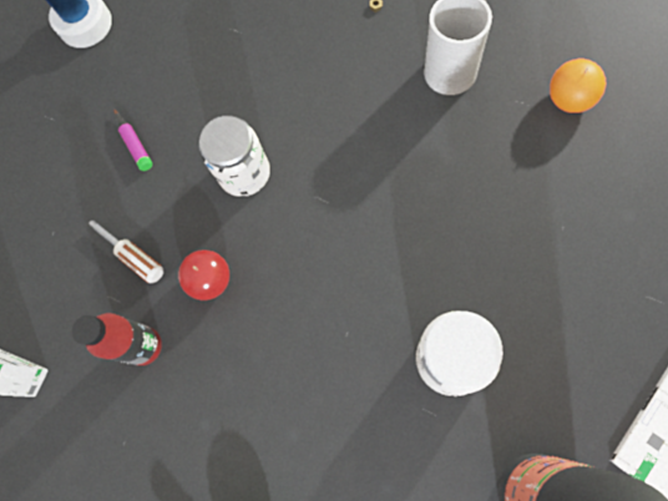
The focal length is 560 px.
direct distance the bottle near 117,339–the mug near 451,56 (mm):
506
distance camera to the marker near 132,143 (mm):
765
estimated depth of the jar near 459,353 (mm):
565
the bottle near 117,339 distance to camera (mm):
596
